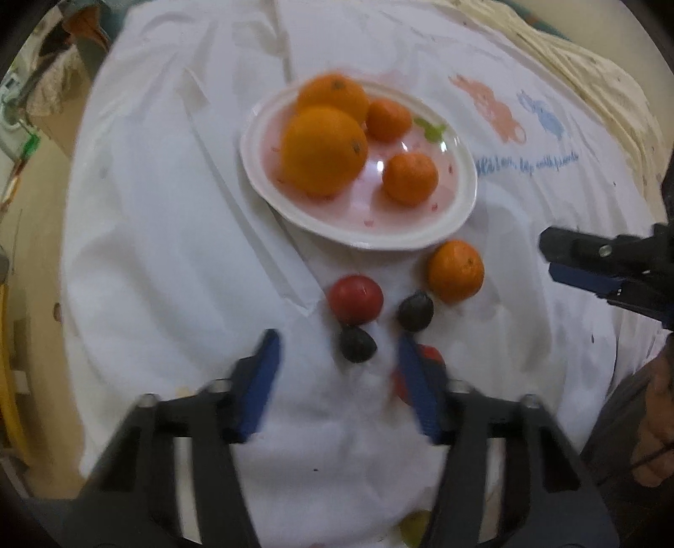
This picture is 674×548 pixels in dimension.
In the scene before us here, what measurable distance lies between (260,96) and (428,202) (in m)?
0.19

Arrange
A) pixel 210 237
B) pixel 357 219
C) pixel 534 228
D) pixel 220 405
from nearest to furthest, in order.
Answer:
pixel 220 405
pixel 210 237
pixel 357 219
pixel 534 228

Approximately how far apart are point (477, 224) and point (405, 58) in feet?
0.89

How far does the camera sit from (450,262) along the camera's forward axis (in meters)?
0.16

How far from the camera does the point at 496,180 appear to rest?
21.0 centimetres

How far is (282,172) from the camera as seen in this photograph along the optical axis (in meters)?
0.18

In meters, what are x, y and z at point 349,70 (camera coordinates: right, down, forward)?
(0.014, -0.243, 0.247)

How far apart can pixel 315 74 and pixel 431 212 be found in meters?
0.20

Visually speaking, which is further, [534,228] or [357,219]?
[534,228]

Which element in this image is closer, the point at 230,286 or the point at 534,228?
the point at 230,286

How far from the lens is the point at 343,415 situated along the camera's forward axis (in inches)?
5.40

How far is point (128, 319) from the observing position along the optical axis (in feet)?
0.39

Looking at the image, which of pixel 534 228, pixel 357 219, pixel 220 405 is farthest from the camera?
pixel 534 228

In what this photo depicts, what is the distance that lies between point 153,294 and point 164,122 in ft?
0.54

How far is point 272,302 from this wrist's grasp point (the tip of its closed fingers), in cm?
4.7

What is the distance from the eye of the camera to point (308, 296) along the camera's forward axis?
0.16m

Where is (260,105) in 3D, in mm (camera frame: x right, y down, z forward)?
(-66, -142, 183)

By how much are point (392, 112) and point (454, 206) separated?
10.0 centimetres

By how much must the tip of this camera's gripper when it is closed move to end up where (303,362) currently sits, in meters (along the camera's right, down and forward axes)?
(-0.020, 0.018, 0.012)

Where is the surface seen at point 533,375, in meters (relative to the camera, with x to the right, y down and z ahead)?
(0.153, 0.082, 0.149)

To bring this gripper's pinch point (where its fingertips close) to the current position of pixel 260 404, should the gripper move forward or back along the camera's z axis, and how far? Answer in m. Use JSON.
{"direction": "back", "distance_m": 0.053}

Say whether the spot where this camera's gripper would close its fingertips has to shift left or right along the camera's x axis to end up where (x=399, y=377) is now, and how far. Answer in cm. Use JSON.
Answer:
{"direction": "right", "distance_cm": 3.8}

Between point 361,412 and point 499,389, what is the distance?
10.2 cm

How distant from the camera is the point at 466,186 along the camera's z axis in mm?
192

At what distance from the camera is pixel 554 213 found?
223mm

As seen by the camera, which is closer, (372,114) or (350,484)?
(350,484)

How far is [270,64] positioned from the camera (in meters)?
0.22
